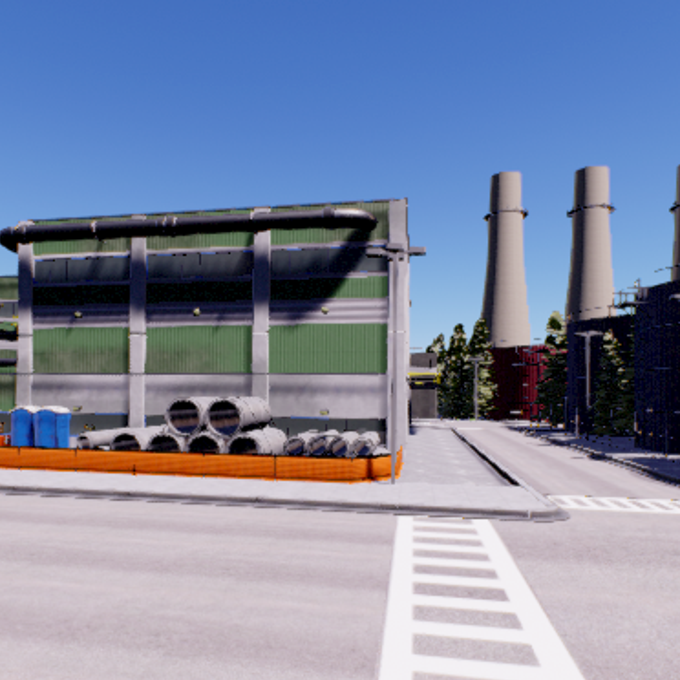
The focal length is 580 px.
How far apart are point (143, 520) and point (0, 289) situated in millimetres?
47489

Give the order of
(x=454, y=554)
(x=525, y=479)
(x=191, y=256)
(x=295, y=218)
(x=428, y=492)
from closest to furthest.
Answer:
(x=454, y=554) < (x=428, y=492) < (x=525, y=479) < (x=295, y=218) < (x=191, y=256)

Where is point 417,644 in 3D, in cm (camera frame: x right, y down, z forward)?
(124, 493, 918)

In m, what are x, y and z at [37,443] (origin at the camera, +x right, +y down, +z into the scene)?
(-18.64, 6.37, 34.01)

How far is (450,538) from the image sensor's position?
53.8 feet

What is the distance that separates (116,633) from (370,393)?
25567mm

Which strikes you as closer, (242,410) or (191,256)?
(242,410)

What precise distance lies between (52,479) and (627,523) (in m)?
21.9

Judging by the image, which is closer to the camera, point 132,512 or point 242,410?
point 132,512

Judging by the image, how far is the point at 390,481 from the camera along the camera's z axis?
26.3 m

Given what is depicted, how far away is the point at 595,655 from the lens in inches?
358

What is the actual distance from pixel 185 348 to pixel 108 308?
584 centimetres

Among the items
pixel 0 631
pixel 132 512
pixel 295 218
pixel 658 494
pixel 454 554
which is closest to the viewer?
pixel 0 631

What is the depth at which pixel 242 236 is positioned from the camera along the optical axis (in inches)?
1411

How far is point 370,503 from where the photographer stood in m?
20.0

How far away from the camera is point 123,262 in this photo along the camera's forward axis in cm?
3676

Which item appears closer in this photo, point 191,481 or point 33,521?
point 33,521

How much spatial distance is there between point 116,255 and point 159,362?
7.52 meters

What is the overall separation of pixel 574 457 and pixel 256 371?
22013 mm

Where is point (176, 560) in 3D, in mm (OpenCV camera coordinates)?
(-3947, 5304, 13333)

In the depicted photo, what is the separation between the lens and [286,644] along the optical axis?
29.3 ft

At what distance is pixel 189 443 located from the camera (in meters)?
28.4

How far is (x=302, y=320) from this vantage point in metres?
34.9
